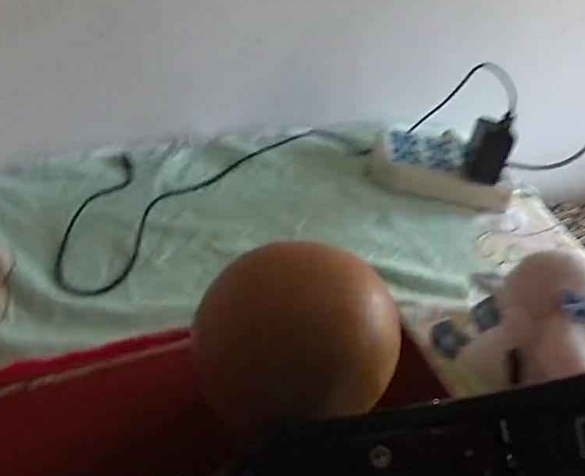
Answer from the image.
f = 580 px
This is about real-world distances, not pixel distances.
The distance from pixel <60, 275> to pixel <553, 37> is 73 centimetres.
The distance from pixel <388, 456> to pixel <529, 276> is 30 centimetres.
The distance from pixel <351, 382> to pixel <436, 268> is 42 centimetres.
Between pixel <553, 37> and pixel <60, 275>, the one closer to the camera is pixel <60, 275>.
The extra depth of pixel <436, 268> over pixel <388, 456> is 44 centimetres.
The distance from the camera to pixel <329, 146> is 68 centimetres.
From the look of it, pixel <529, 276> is 36 centimetres from the camera.
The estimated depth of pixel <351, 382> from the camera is 14 centimetres.
